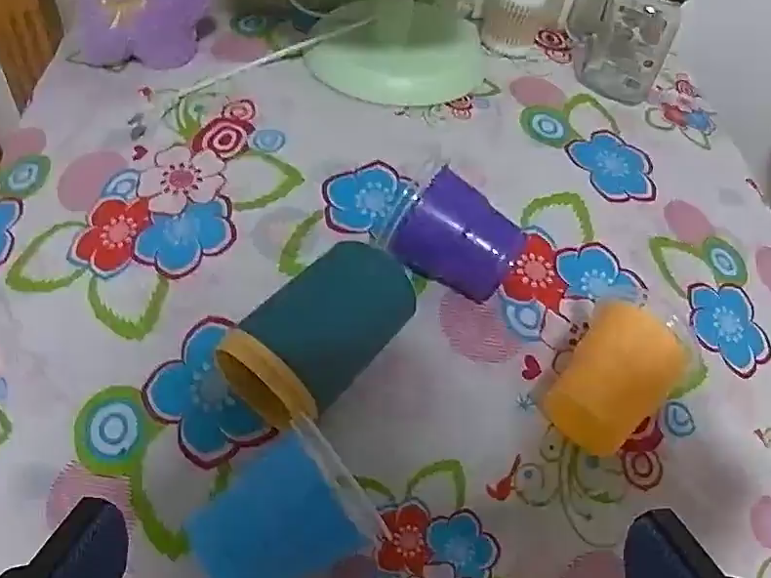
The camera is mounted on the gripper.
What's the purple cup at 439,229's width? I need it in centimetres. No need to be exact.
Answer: 8 cm.
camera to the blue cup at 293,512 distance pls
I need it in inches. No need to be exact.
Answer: 10 in.
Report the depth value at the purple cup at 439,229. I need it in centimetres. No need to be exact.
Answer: 36 cm.
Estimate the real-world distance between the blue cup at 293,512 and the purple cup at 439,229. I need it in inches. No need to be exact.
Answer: 8 in.
